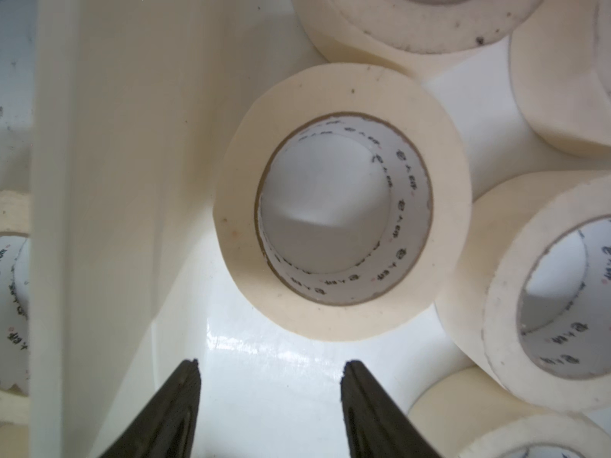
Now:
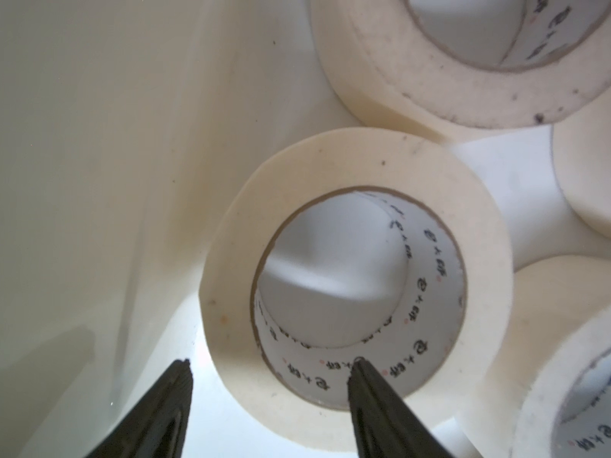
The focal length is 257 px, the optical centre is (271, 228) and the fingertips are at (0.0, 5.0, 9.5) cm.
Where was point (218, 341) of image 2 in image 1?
[231, 252]
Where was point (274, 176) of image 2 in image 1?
[265, 111]
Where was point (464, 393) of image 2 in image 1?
[437, 283]
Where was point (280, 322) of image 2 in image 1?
[282, 253]
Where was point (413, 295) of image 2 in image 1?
[395, 217]
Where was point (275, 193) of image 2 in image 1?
[267, 125]
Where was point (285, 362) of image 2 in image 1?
[288, 275]
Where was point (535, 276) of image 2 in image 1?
[499, 192]
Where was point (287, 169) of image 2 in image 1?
[275, 104]
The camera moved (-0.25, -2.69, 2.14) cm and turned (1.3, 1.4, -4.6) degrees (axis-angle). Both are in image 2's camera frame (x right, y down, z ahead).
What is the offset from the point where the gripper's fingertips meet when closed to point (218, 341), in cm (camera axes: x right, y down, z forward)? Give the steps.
Match in image 1: (231, 252)
Lens distortion: small
With the camera's turn undone = (231, 252) rotated by (-1.3, -1.4, 4.6) degrees = (222, 254)
Disparity in y = 254 - 341 = -87 px
Pixels from centre = 254 - 228 = 26 px
Depth = (focal length · move down - pixels from centre · move ahead) / disparity = (257 · (-2.69) - 26 · 2.14) / (-87) = (-691.33 - 55.64) / (-87) = -746.97 / (-87) = 8.6 cm
Right of the camera ≈ -1.8 cm
Down from the camera ≈ 3.5 cm
Offset = (right, down, depth) - fingertips = (-1.8, 3.5, 8.6) - (0.0, 5.0, 9.5) = (-1.8, -1.5, -0.9) cm
Would closing now pinch that exact spot? maybe
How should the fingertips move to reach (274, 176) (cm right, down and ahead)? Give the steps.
Match in image 1: (265, 111)
Lens distortion: small, but non-square pixels can throw off triangulation
Depth by eye ≈ 8.5 cm
Right of the camera = (x - centre x) · depth / focal length = (274 - 271) · 8.5 / 257 = 0.1 cm
Down from the camera = (y - centre y) · depth / focal length = (176 - 228) · 8.5 / 257 = -1.7 cm
Offset = (right, down, depth) - fingertips = (0.1, -1.7, 8.5) - (0.0, 5.0, 9.5) = (0.1, -6.7, -1.0) cm
Would closing now pinch that exact spot? no
